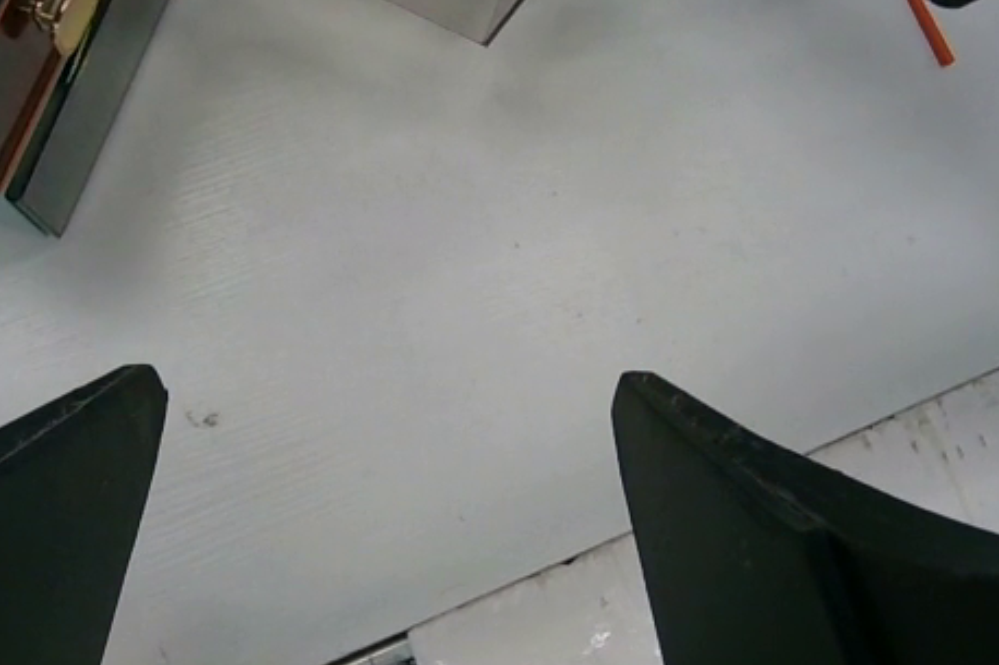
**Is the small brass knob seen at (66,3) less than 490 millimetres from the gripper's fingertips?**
yep

